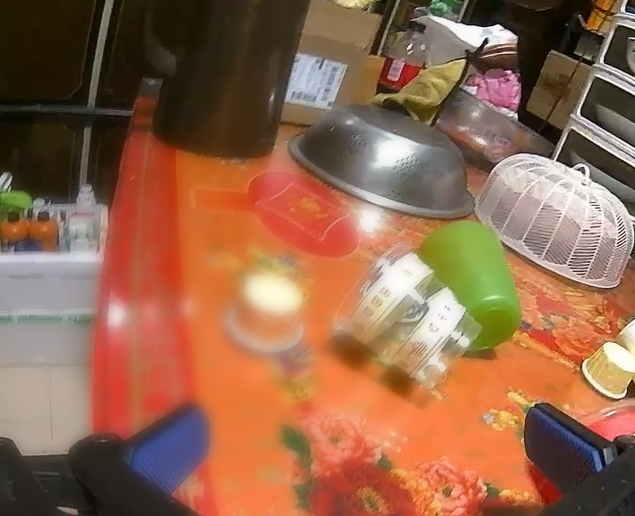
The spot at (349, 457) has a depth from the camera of 24.7 cm.
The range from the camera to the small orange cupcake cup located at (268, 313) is 28.5 cm.
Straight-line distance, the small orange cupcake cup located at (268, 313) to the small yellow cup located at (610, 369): 28.1 cm.
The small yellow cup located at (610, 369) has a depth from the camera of 34.4 cm.
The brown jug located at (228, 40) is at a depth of 48.5 cm.
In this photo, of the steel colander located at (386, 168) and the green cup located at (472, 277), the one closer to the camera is the green cup.
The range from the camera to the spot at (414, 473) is 24.7 cm.
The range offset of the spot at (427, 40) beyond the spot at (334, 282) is 40.7 cm.
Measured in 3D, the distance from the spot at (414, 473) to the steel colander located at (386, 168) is 37.5 cm.
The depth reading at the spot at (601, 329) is 45.4 cm.
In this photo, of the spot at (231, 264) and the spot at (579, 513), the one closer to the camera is the spot at (579, 513).
